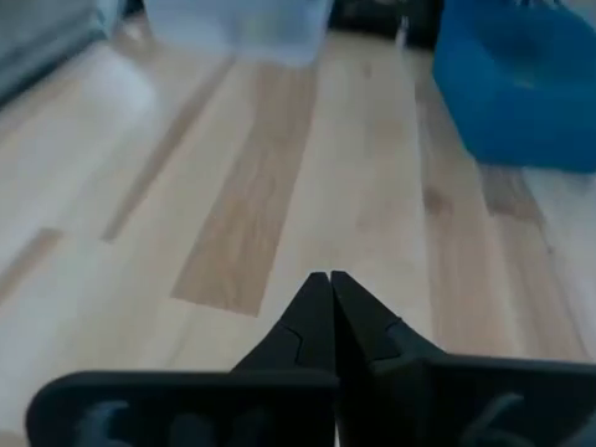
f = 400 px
the spot at <214, 32> camera depth:
392mm.
camera distance the spot at <209, 143> minus the spot at <325, 271>:
72mm.
sensor-to-spot at <320, 106> distance:
353mm.
the spot at <410, 302> distance from viewpoint:
217mm.
